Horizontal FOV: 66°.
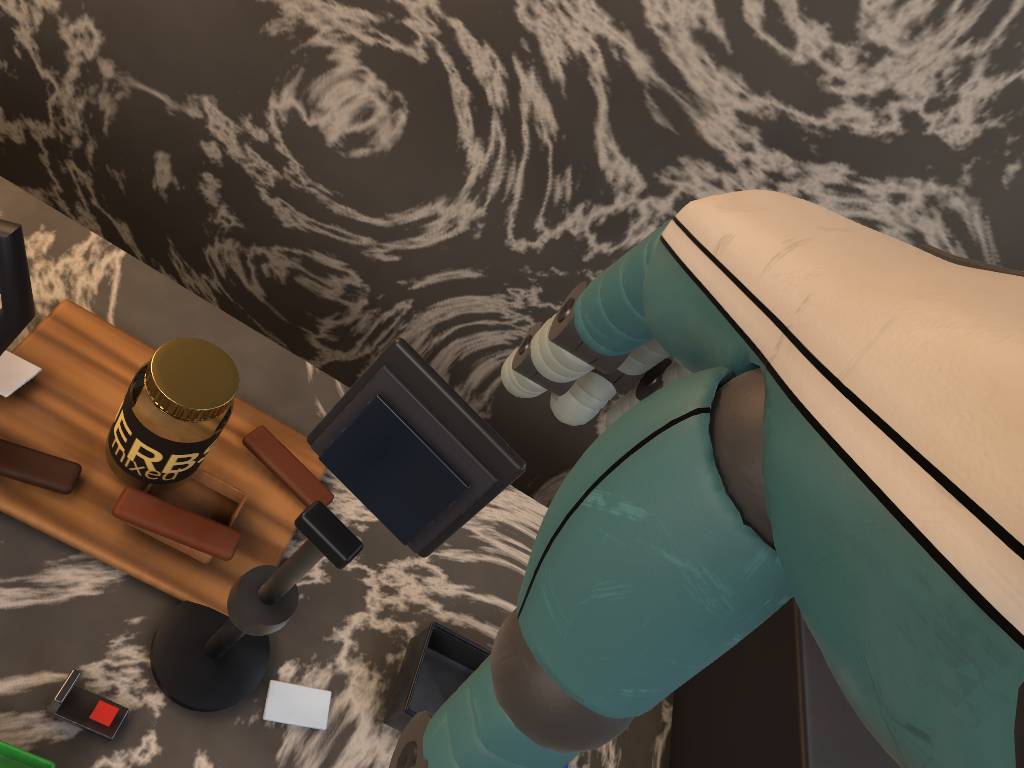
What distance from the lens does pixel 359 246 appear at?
4.837ft

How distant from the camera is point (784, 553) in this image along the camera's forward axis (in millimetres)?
78

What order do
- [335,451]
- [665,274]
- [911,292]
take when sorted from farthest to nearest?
[335,451], [665,274], [911,292]

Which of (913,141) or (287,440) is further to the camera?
(913,141)

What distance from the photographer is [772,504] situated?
79 millimetres

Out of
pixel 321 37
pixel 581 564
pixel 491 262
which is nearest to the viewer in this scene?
pixel 581 564

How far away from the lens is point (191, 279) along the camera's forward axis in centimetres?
162.4

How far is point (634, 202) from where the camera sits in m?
1.294

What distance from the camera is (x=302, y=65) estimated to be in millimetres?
1253

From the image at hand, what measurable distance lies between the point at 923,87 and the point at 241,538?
1.049 m

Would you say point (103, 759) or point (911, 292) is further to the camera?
point (103, 759)

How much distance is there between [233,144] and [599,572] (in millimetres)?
1446

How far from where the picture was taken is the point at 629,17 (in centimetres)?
110.1

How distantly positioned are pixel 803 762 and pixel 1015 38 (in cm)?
92.8

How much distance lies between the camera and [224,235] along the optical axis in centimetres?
152.5

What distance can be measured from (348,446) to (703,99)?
86.6cm

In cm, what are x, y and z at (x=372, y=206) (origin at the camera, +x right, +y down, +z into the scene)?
(-24.8, -31.5, 140.7)

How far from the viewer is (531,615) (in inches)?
4.15

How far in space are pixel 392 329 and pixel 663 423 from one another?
1.535 meters

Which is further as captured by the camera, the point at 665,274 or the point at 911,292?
the point at 665,274

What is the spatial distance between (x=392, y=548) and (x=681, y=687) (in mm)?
437

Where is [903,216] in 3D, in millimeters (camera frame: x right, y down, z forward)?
(600, -257, 1214)

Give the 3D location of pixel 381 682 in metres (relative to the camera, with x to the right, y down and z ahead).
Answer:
(-0.140, 0.319, 0.848)
